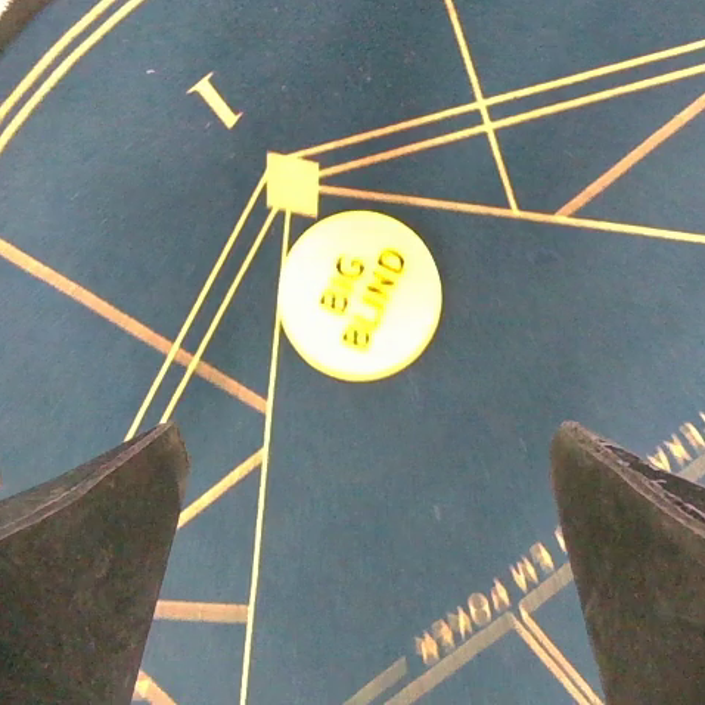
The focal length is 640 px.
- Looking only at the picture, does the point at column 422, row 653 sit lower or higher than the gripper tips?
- lower
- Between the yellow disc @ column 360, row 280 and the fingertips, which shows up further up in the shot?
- the yellow disc @ column 360, row 280
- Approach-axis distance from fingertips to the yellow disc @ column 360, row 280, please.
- 0.064 m
